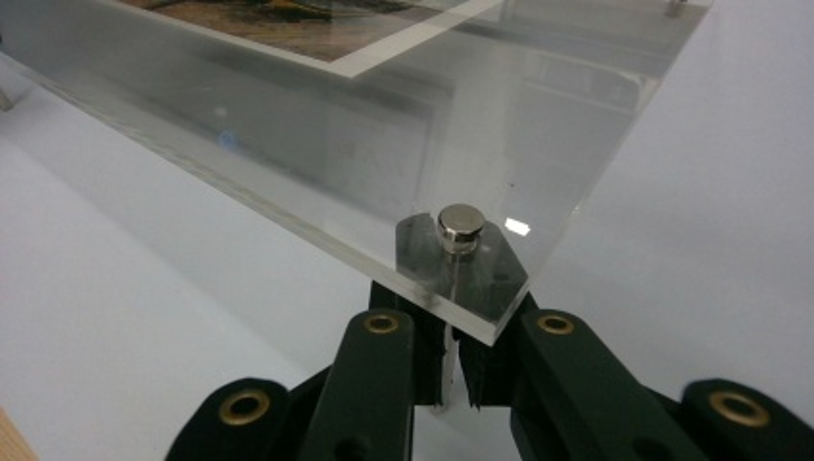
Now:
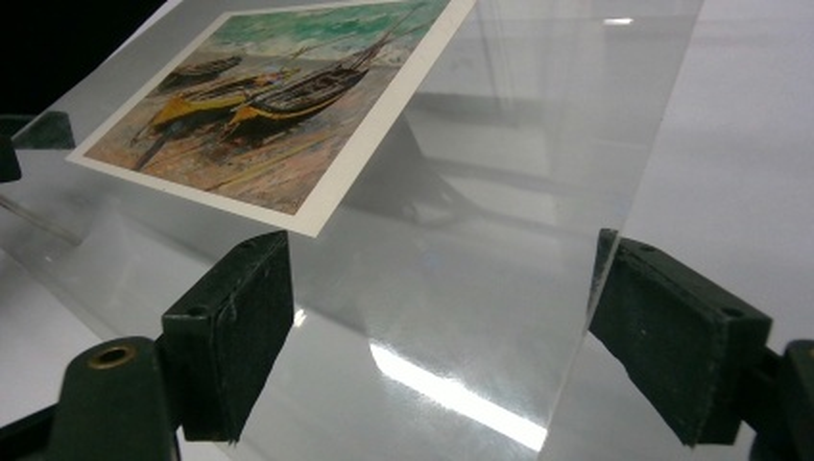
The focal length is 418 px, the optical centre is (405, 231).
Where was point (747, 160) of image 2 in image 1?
[712, 48]
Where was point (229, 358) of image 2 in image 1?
on the gripper
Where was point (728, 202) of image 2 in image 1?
[695, 70]
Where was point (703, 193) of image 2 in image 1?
[678, 63]
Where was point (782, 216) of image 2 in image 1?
[731, 80]
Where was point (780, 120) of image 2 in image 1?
[738, 28]
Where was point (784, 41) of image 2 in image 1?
out of view
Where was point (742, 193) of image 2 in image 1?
[705, 66]
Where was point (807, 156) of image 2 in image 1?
[753, 50]
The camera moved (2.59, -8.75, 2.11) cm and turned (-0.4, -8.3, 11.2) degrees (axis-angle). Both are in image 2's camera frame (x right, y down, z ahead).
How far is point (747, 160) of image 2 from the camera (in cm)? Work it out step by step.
Match in image 1: (712, 48)
Lens distortion: small
Without the rotation = (712, 48) rotated by (0.4, 8.3, -11.2) degrees = (768, -48)
Parallax in y = -48 - 160 = -208 px
Pixels from centre = -48 - 231 = -279 px
Depth = (focal length × move down - pixels from centre × move ahead) / parallax = (418 × (-8.75) - (-279) × 2.11) / (-208) = (-3657.5 - (-588.69)) / (-208) = -3068.81 / (-208) = 14.8 cm
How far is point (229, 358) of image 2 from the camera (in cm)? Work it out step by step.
Match in image 1: it moves with the camera, so can't triangulate
Estimated depth ≈ 7.0 cm
